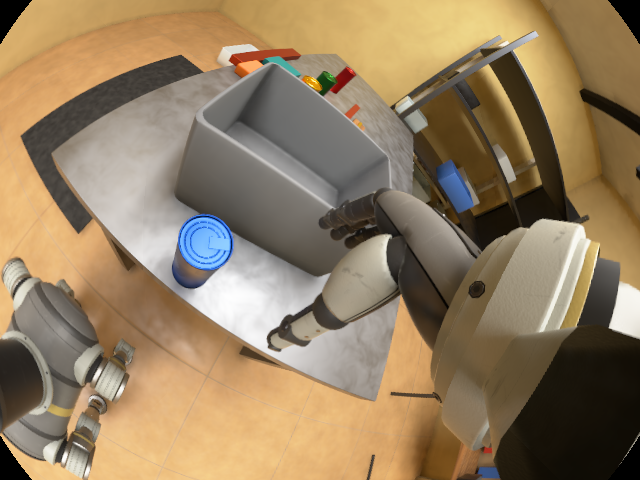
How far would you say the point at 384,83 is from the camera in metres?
2.294

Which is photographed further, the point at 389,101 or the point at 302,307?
the point at 389,101

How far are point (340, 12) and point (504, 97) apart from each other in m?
2.264

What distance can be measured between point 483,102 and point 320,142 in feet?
9.546

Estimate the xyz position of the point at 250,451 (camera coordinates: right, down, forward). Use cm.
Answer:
(-36.7, 111.6, 77.9)

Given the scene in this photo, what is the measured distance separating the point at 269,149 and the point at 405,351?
205.9 centimetres

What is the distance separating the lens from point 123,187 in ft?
0.856

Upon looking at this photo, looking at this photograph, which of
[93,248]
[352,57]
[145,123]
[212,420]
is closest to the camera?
[145,123]

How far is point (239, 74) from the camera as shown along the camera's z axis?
509 millimetres

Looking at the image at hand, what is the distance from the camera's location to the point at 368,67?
2.204 meters

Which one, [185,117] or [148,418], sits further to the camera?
[148,418]

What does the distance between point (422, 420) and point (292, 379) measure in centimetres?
175.6

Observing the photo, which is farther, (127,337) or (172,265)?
(127,337)

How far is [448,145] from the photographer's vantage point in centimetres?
254.7

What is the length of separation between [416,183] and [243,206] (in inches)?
108.56

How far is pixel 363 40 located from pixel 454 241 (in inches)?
122.40

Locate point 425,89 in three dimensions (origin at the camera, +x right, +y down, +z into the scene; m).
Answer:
(1.305, -1.861, 2.150)

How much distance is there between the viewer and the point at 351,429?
1190 mm

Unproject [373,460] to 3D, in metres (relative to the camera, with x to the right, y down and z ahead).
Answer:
(0.422, 1.740, 1.140)

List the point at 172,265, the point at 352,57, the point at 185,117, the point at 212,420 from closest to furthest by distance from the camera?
the point at 172,265 → the point at 185,117 → the point at 212,420 → the point at 352,57

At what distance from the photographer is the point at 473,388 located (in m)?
0.028

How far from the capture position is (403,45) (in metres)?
1.839

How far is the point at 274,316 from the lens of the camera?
0.368 m
